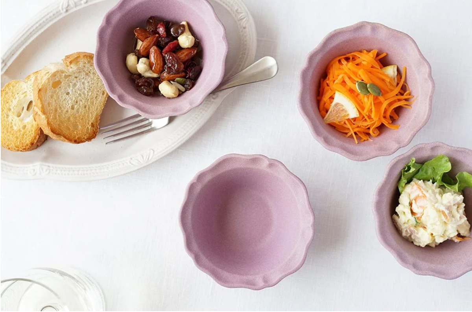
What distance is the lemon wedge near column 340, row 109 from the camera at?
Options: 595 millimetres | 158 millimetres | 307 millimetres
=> 595 millimetres
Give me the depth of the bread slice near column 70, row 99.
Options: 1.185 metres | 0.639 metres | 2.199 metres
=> 0.639 metres
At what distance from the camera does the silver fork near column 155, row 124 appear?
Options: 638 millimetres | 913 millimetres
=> 638 millimetres
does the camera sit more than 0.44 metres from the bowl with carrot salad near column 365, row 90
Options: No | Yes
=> Yes
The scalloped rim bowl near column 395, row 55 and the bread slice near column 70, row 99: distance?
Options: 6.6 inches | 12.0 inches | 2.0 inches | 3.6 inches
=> 12.0 inches
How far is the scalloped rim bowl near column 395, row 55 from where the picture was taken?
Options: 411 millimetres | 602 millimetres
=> 602 millimetres
